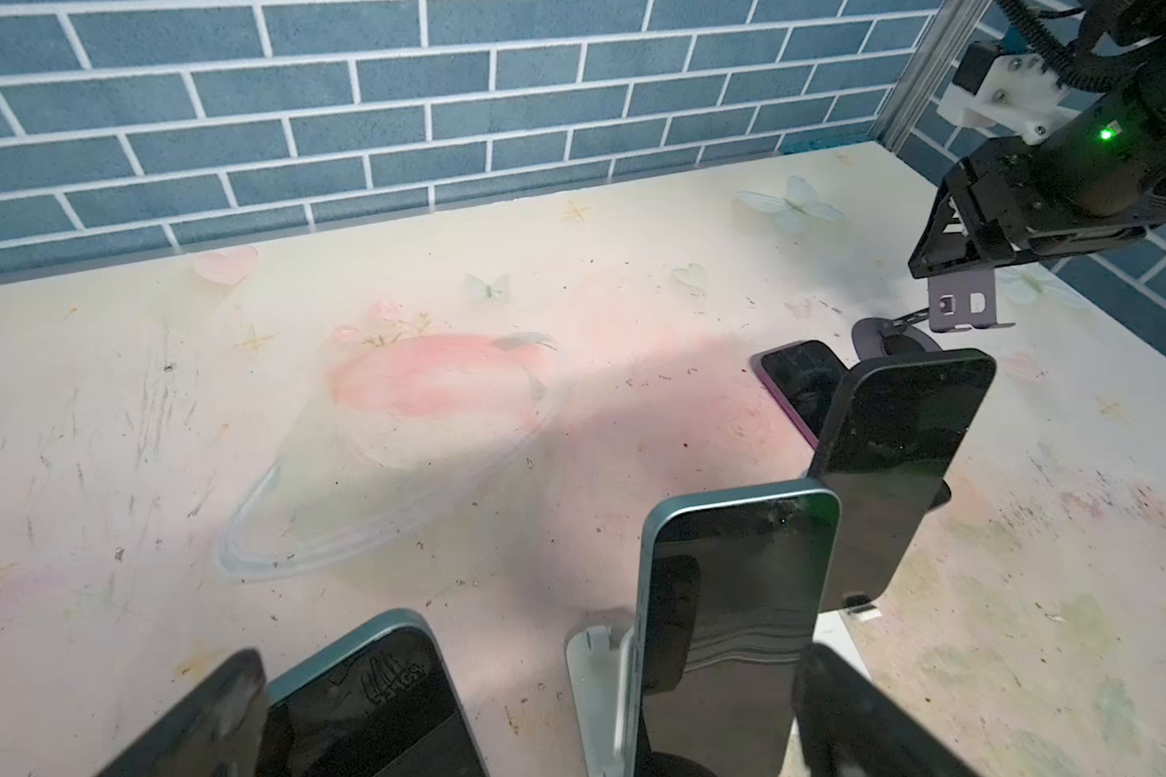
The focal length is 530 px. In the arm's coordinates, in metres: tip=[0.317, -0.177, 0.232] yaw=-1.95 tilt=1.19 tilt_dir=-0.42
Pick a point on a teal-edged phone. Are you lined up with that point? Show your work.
Teal-edged phone: at (368, 727)
Where the gripper would land, going straight down: (490, 754)
Error right in the image ≈ -0.035 m
Error up in the image ≈ 0.002 m
Image right, in the arm's axes = (cos(yaw), sin(yaw)) = (cos(-1.95), sin(-1.95)) = (-0.370, -0.929)
Image up, in the arm's axes = (-sin(yaw), cos(yaw)) = (0.929, -0.370)
Move = error right × image right + error up × image up = -0.035 × (-0.370, -0.929) + 0.002 × (0.929, -0.370) = (0.015, 0.032) m
Goal = tip + move = (0.317, -0.177) + (0.015, 0.032) = (0.332, -0.145) m
Distance to move = √(0.015² + 0.032²) = 0.035 m
Lined up (within 0.02 m)? 0.035 ≥ 0.02, so no
